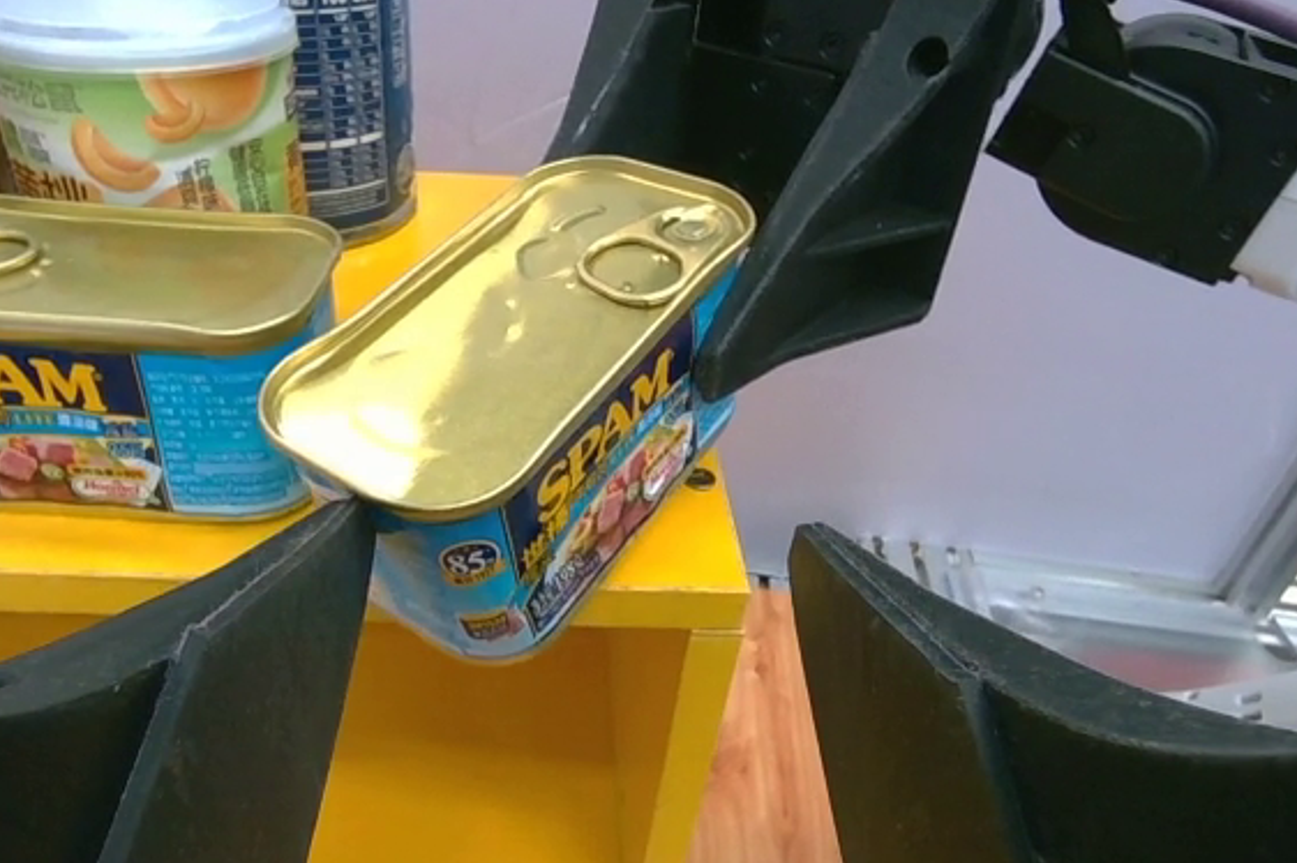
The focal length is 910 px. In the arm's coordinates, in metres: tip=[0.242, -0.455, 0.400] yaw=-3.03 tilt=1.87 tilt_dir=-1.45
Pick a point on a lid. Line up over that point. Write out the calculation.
Lid: at (95, 19)
Where the gripper would land: (579, 531)
Error right in the image ≈ -0.114 m
Error up in the image ≈ 0.099 m
Image right, in the arm's axes = (cos(yaw), sin(yaw)) = (cos(-3.03), sin(-3.03)) = (-0.994, -0.111)
Image up, in the arm's axes = (-sin(yaw), cos(yaw)) = (0.111, -0.994)
Move = error right × image right + error up × image up = -0.114 × (-0.994, -0.111) + 0.099 × (0.111, -0.994) = (0.124, -0.086) m
Target = tip + move = (0.242, -0.455) + (0.124, -0.086) = (0.366, -0.541) m
Distance to move = √(0.124² + (-0.086)²) = 0.151 m
Already lined up (within 0.02 m)? 0.151 ≥ 0.02, so no
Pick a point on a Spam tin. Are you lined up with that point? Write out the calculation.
Spam tin: at (49, 354)
Where the gripper would land: (579, 531)
Error right in the image ≈ -0.101 m
Error up in the image ≈ 0.031 m
Image right, in the arm's axes = (cos(yaw), sin(yaw)) = (cos(-3.03), sin(-3.03)) = (-0.994, -0.111)
Image up, in the arm's axes = (-sin(yaw), cos(yaw)) = (0.111, -0.994)
Move = error right × image right + error up × image up = -0.101 × (-0.994, -0.111) + 0.031 × (0.111, -0.994) = (0.104, -0.020) m
Target = tip + move = (0.242, -0.455) + (0.104, -0.020) = (0.346, -0.475) m
Distance to move = √(0.104² + (-0.020)²) = 0.106 m
Lined up (within 0.02 m)? 0.106 ≥ 0.02, so no
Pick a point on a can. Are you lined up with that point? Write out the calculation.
Can: at (141, 86)
Where the gripper would land: (579, 531)
Error right in the image ≈ -0.102 m
Error up in the image ≈ 0.092 m
Image right, in the arm's axes = (cos(yaw), sin(yaw)) = (cos(-3.03), sin(-3.03)) = (-0.994, -0.111)
Image up, in the arm's axes = (-sin(yaw), cos(yaw)) = (0.111, -0.994)
Move = error right × image right + error up × image up = -0.102 × (-0.994, -0.111) + 0.092 × (0.111, -0.994) = (0.112, -0.080) m
Target = tip + move = (0.242, -0.455) + (0.112, -0.080) = (0.354, -0.535) m
Distance to move = √(0.112² + (-0.080)²) = 0.138 m
Lined up (within 0.02 m)? 0.138 ≥ 0.02, so no
